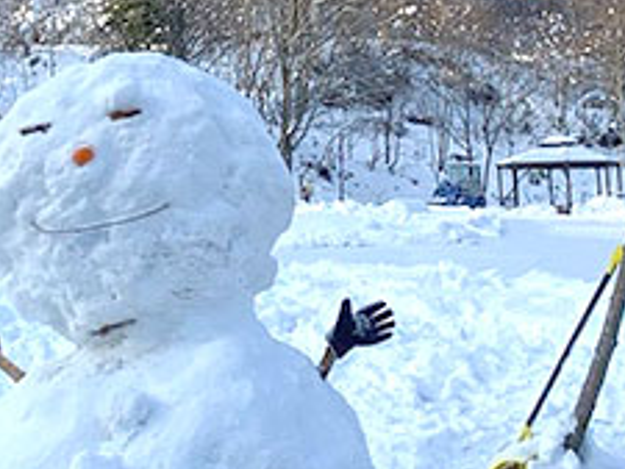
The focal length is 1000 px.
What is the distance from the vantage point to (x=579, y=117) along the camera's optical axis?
158 ft

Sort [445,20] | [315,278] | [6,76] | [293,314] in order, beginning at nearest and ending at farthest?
[293,314] → [315,278] → [6,76] → [445,20]

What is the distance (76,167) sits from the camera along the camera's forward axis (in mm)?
2198

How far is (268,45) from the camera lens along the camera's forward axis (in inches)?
1060

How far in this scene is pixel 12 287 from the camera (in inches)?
91.7

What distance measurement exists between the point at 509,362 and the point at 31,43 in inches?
1269

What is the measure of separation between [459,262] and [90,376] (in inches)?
401

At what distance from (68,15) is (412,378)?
32958 millimetres

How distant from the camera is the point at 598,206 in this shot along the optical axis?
2243cm

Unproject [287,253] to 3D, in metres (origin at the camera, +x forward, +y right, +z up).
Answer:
(13.46, -0.37, -0.26)

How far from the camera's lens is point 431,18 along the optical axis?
1759 inches

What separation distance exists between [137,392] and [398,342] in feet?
18.6

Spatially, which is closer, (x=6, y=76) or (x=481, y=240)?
(x=481, y=240)

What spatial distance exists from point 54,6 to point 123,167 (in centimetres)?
3704

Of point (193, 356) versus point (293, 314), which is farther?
point (293, 314)

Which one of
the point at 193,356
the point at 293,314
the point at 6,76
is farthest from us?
the point at 6,76

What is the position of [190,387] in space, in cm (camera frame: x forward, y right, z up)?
(211, -26, -33)

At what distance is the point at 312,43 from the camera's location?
26641mm

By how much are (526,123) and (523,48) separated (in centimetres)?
375

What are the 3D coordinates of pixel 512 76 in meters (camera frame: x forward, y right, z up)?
(46.26, 8.52, 6.93)

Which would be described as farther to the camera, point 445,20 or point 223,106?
point 445,20

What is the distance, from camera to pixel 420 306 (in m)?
9.05

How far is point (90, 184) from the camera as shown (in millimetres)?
2185
